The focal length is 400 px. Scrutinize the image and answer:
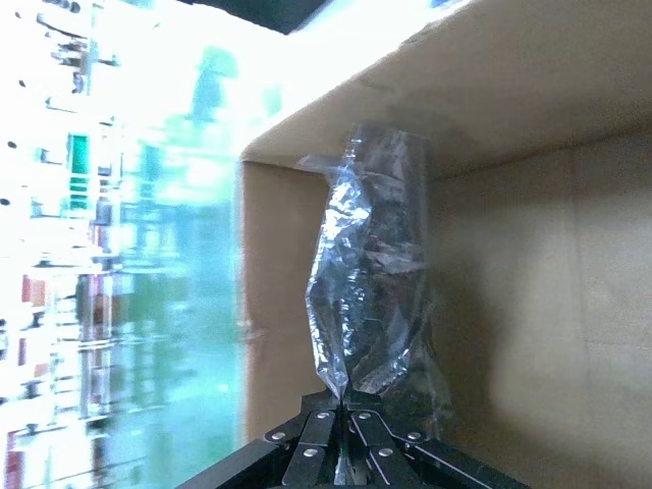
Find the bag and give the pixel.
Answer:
(372,285)

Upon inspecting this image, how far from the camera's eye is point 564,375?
9.25 inches

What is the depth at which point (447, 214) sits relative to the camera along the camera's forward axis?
0.306 m

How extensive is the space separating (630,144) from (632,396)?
13.4cm

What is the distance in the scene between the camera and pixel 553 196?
0.801 ft

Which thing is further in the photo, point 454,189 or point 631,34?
point 454,189

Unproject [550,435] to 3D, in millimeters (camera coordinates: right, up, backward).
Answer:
(137, -117, -239)

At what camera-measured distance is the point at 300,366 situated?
25.3 centimetres

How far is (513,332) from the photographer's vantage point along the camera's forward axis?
261mm

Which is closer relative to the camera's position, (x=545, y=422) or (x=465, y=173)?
(x=545, y=422)

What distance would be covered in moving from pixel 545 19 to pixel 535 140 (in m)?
0.115

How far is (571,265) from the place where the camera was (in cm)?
23.5

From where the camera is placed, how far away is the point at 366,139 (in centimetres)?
20.2

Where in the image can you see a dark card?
(392,205)

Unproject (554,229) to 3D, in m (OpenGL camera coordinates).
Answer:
(0.142, 0.008, -0.243)

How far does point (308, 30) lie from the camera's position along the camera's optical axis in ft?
1.552

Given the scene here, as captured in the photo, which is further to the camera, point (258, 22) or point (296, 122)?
point (258, 22)

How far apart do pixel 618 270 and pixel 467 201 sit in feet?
0.345

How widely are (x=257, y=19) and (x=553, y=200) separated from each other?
1.282 ft
